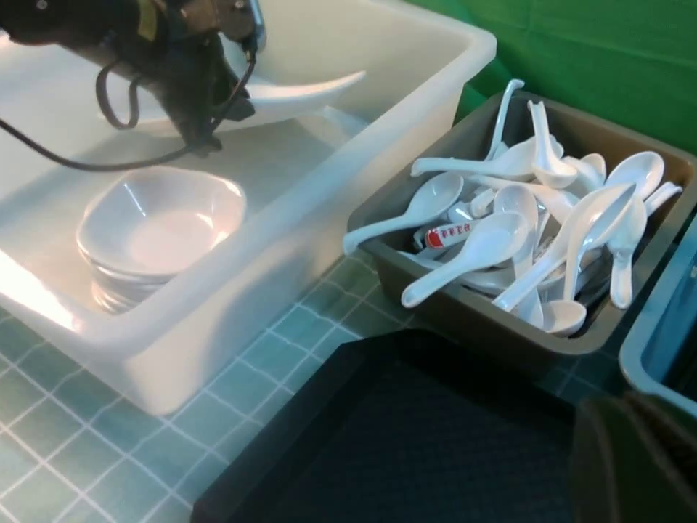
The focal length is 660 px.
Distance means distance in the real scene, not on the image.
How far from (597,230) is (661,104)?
192mm

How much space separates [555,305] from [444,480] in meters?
0.162

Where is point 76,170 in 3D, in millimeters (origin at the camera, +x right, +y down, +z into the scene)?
(-304, -102, 761)

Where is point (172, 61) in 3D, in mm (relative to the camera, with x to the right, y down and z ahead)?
(-131, -149, 503)

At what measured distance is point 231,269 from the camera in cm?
45.9

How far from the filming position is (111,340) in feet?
1.339

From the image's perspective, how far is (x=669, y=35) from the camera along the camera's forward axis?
23.11 inches

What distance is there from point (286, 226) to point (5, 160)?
0.390 m

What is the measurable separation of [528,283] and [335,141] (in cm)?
36.4

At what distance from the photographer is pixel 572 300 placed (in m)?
0.520

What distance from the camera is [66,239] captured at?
0.678 metres

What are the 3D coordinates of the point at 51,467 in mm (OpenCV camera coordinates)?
(-222, 155, 506)

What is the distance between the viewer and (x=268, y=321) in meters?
0.594

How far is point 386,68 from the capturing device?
76.5 cm

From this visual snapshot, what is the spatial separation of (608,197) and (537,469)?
22.1 centimetres

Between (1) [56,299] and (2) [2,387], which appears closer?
(1) [56,299]

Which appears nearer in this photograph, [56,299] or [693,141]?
[56,299]

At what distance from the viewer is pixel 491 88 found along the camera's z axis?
740 millimetres

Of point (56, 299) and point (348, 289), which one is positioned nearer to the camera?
point (56, 299)

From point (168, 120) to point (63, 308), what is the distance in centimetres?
20.0

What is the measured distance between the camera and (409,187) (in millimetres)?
603
